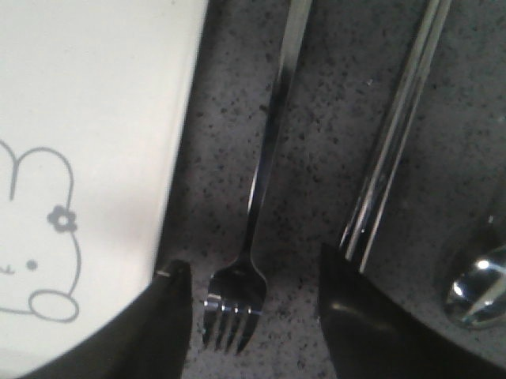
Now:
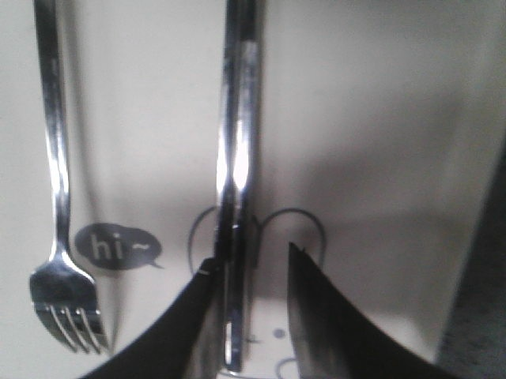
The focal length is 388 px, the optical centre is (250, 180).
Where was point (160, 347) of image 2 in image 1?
on the gripper
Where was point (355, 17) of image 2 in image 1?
out of view
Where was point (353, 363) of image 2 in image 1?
on the gripper
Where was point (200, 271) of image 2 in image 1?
on the gripper
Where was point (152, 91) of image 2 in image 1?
out of view
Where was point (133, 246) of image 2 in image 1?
out of view
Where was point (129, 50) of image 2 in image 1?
out of view
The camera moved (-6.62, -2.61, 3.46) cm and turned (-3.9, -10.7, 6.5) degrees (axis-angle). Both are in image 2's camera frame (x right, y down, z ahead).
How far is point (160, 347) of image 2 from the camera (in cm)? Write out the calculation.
Match in image 1: it moves with the camera, so can't triangulate
Depth by eye: about 7.0 cm
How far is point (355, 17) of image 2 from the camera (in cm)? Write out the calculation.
Match in image 1: out of view, so can't triangulate
Depth by eye: about 11.4 cm
